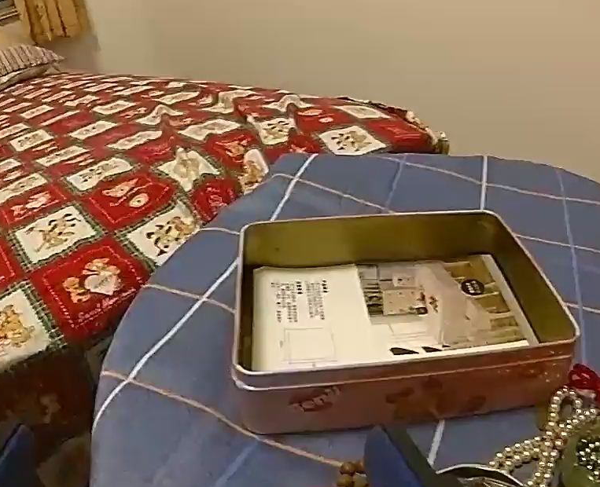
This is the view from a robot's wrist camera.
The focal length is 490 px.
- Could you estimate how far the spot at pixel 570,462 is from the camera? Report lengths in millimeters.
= 204
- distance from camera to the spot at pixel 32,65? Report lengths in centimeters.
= 163.9
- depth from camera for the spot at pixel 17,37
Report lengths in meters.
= 1.814
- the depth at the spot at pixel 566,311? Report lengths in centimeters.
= 25.8
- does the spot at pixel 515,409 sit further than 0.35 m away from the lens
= no
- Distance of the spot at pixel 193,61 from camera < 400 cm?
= yes
